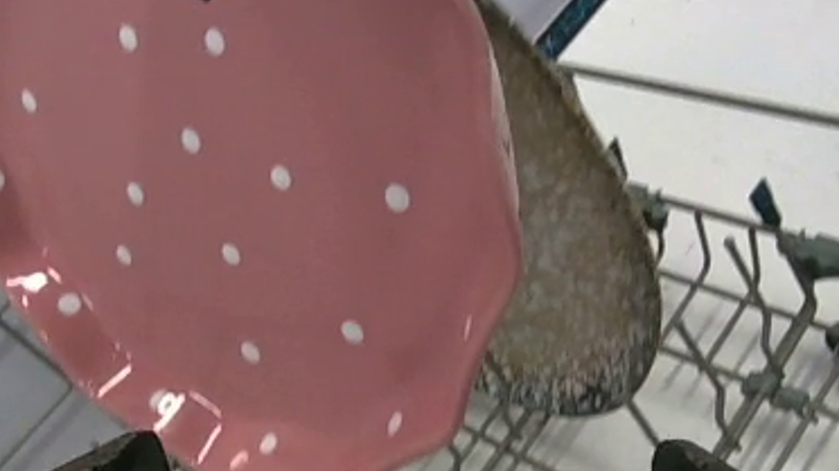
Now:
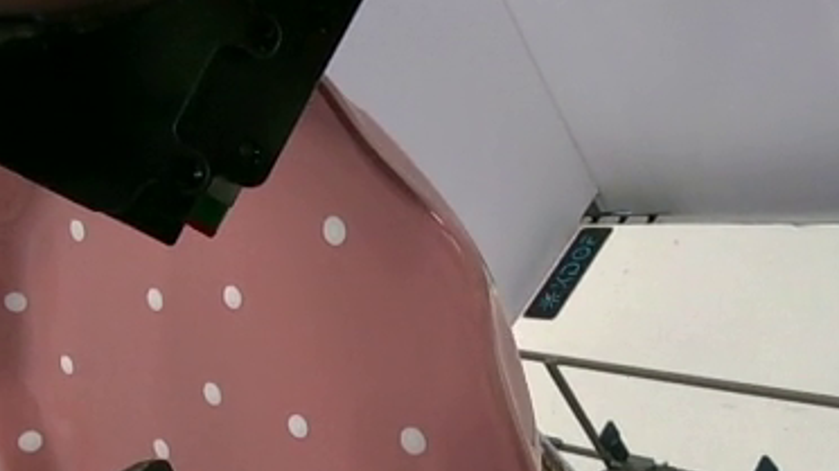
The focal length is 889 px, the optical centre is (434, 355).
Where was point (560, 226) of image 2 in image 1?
out of view
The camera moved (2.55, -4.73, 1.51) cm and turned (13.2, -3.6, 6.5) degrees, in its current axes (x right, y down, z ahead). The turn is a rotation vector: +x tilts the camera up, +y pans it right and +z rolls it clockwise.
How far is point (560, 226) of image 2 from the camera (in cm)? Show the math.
Same point in image 1: out of view, so can't triangulate
Depth ≈ 77.6 cm
